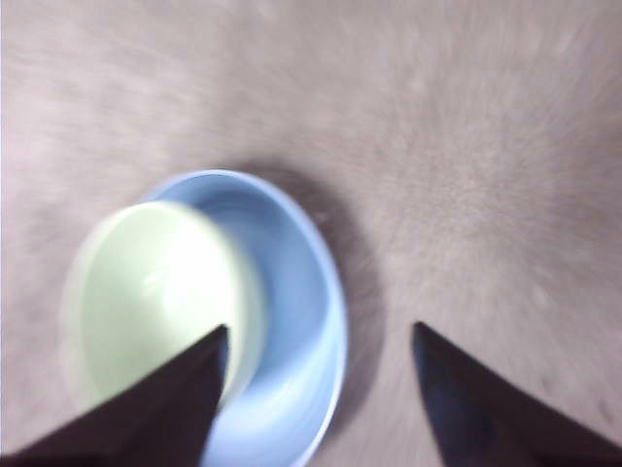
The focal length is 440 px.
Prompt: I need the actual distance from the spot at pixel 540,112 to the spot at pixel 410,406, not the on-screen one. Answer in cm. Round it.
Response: 16

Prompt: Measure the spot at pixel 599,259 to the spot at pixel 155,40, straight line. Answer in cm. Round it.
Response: 34

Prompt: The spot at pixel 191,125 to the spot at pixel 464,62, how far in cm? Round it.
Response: 19

